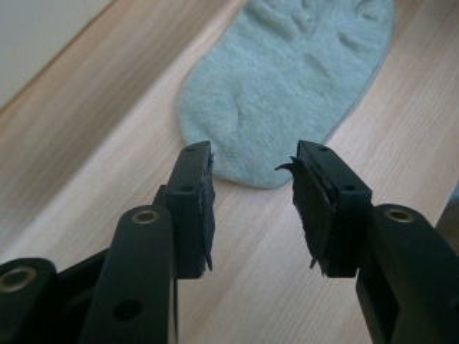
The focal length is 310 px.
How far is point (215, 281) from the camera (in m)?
0.150
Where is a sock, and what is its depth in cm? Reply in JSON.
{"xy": [291, 79], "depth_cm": 16.9}
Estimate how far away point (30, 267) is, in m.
0.060
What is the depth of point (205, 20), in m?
0.170
